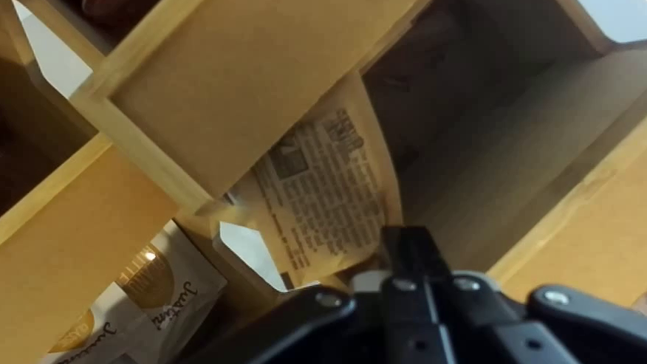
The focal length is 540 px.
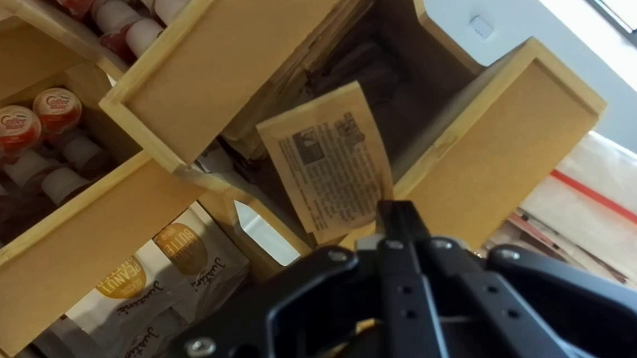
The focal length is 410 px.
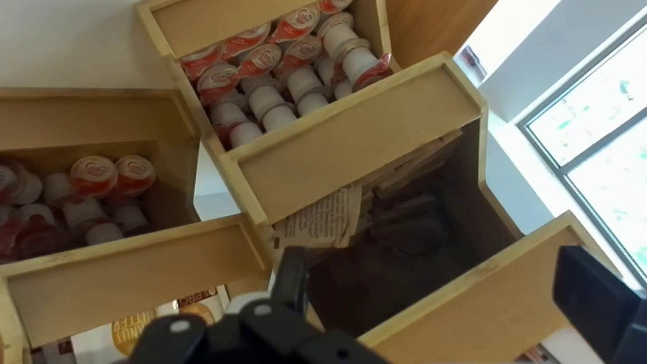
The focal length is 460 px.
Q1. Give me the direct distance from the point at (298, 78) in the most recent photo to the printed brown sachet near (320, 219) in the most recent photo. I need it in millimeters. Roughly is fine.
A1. 183 millimeters.

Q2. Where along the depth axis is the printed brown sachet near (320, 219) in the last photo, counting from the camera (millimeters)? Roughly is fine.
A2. 272 millimeters.

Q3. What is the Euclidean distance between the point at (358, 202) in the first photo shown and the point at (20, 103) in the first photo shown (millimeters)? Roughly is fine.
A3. 236 millimeters.

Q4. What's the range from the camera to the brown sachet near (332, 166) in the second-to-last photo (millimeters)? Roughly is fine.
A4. 178 millimeters.

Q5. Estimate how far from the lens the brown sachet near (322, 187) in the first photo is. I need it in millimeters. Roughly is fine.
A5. 178 millimeters.

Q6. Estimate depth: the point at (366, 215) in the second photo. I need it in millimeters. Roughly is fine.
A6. 183 millimeters.

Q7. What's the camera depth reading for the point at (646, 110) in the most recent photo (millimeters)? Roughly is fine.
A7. 2119 millimeters.

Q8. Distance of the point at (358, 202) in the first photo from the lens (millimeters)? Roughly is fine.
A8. 179 millimeters.

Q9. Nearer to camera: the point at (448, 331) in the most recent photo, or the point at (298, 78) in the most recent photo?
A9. The point at (448, 331) in the most recent photo.

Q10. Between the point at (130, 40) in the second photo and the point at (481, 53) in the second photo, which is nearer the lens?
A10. The point at (130, 40) in the second photo.

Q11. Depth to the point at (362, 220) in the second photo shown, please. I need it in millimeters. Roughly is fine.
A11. 183 millimeters.

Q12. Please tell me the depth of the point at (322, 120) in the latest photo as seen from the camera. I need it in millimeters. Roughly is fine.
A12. 294 millimeters.

